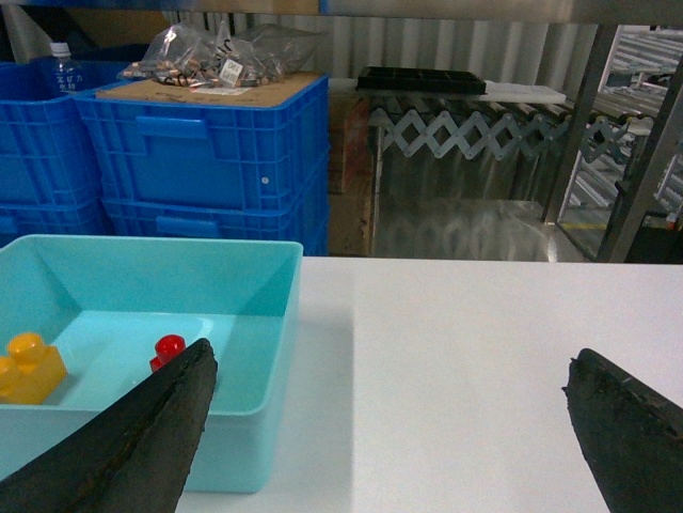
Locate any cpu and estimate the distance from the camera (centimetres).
Cpu not visible
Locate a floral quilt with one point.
Not in the image
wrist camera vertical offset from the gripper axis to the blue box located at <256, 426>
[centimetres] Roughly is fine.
down: 17
